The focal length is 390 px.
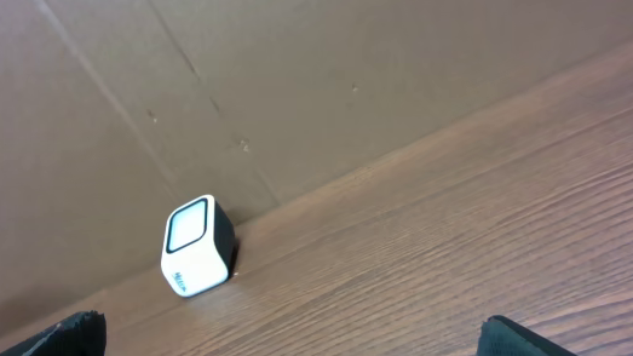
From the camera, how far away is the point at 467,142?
532 millimetres

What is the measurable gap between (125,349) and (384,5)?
0.580m

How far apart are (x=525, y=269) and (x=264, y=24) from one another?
1.435 ft

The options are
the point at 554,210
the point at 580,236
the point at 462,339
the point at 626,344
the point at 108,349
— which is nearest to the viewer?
the point at 626,344

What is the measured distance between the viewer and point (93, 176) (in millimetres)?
651

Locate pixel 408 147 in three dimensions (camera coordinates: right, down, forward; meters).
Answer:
(0.139, -0.047, 0.609)

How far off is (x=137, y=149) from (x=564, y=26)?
648 mm

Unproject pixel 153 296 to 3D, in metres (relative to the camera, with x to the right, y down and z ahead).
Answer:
(-0.262, 0.189, 0.606)

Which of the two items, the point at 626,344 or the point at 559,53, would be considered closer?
the point at 626,344

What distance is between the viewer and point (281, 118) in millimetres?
602

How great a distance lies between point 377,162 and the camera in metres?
0.618

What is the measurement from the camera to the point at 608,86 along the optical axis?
0.484 m

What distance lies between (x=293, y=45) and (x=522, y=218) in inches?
14.50

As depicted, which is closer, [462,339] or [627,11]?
[462,339]

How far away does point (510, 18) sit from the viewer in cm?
54.2

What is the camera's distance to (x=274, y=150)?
24.58 inches

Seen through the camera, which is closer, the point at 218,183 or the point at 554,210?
the point at 554,210

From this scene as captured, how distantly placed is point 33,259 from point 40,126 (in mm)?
298

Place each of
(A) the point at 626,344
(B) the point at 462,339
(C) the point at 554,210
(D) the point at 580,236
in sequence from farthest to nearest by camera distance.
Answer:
(C) the point at 554,210 > (D) the point at 580,236 > (B) the point at 462,339 > (A) the point at 626,344

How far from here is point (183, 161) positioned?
0.636 m

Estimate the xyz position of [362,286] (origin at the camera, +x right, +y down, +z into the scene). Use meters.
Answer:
(0.045, 0.108, 0.391)

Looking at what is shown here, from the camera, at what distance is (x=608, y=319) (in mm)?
255

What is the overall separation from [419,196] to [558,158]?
146 mm
